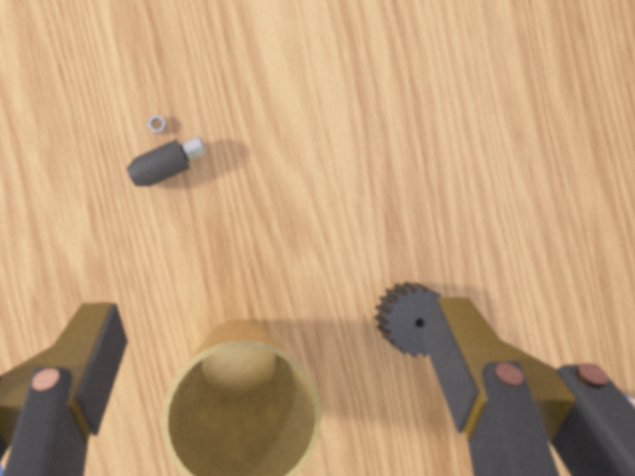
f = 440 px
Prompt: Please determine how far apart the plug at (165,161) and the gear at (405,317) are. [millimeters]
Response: 168 millimetres

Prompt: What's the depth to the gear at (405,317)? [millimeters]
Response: 278 millimetres

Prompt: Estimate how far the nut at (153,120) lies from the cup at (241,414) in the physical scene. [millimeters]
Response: 183 millimetres

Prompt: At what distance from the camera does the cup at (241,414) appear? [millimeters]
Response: 265 millimetres

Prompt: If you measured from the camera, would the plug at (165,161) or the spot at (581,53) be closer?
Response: the plug at (165,161)

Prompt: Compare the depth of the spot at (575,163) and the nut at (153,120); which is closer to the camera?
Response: the nut at (153,120)

